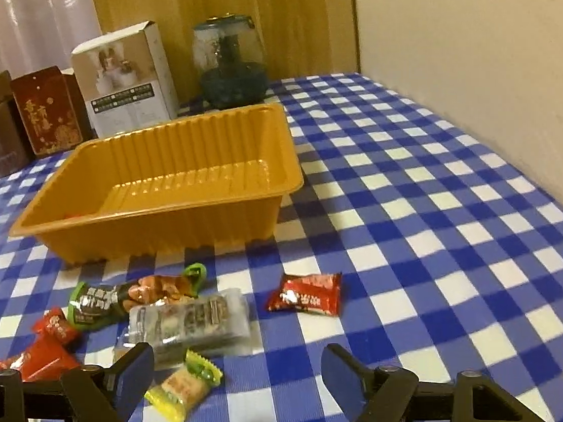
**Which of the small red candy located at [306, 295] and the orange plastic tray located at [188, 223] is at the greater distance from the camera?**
The orange plastic tray

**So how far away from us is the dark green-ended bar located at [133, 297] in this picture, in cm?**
27.8 cm

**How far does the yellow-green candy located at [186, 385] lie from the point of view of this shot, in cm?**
22.2 cm

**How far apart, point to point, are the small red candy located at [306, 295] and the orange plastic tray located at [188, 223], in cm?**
11.9 cm

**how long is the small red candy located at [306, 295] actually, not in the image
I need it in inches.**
1.8 in

